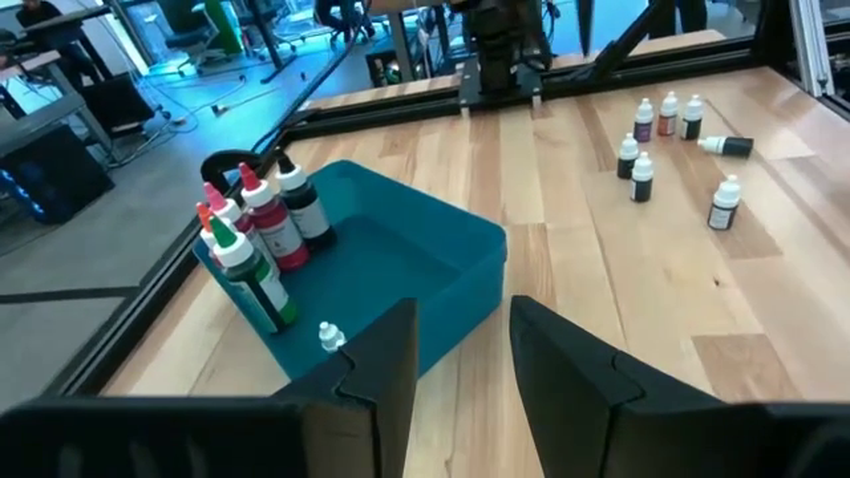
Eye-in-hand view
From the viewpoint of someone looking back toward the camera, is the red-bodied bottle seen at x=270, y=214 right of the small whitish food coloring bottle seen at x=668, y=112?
Yes
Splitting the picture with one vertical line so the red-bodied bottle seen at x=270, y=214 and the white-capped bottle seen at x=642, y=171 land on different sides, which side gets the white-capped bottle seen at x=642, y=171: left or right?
Right
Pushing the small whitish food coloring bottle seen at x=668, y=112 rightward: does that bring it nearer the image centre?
No
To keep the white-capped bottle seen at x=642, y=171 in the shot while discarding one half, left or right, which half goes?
Left
